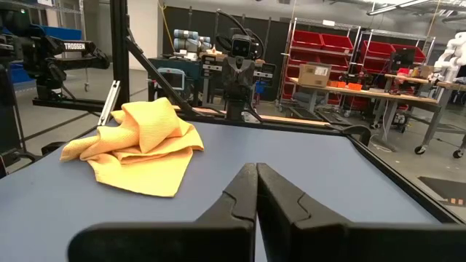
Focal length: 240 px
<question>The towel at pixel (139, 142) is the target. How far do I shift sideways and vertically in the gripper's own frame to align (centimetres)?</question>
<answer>19.9 centimetres to the left, 12.7 centimetres down.</answer>
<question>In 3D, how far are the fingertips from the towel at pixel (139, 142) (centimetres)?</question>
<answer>41.0 centimetres.</answer>
